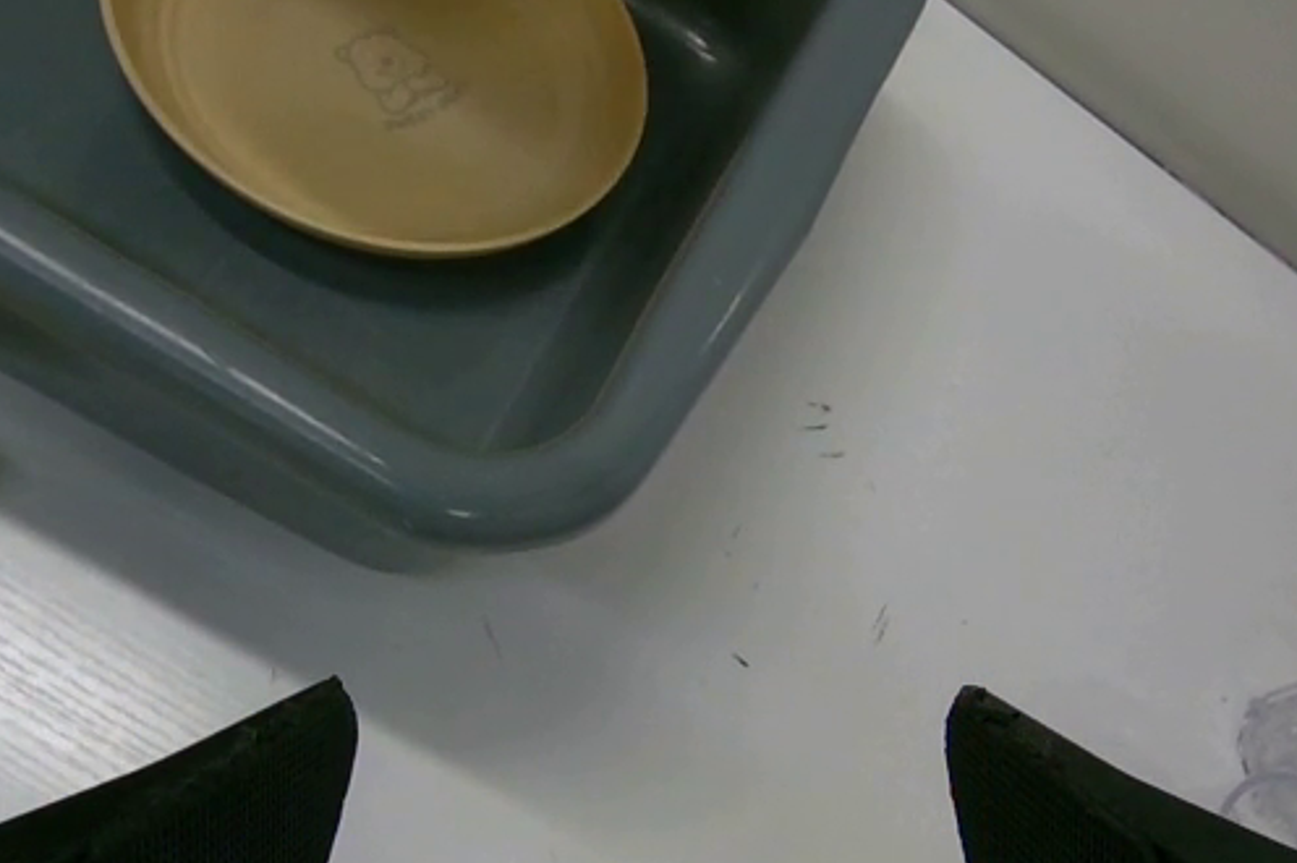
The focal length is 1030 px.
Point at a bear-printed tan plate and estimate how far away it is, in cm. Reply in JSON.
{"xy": [417, 105], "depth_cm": 39.7}
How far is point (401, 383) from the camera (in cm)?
36.7
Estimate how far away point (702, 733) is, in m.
0.376
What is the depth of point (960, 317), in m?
0.492
